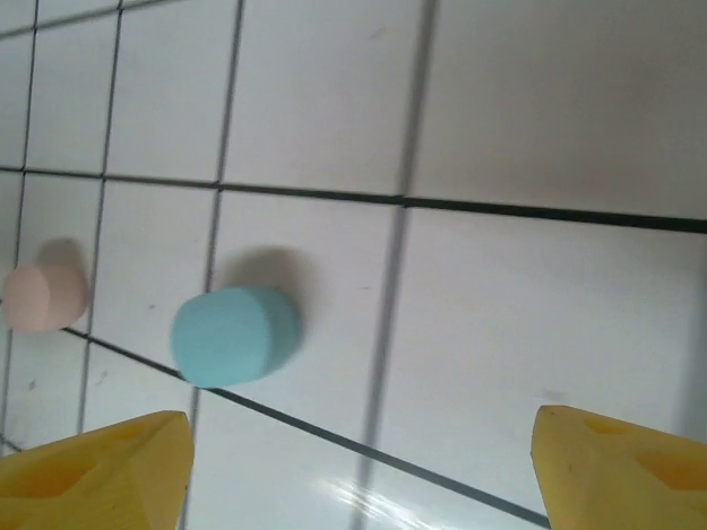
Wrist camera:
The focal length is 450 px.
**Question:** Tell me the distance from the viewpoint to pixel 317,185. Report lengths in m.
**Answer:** 0.191 m

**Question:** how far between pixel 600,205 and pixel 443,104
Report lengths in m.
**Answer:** 0.064 m

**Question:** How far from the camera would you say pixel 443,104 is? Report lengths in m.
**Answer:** 0.164 m

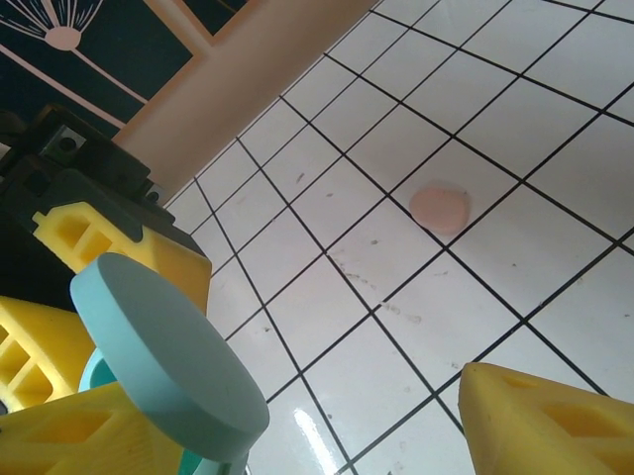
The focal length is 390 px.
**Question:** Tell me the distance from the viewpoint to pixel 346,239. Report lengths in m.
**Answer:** 0.461 m

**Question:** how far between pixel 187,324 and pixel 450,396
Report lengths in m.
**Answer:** 0.308 m

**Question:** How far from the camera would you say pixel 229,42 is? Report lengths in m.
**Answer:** 0.633 m

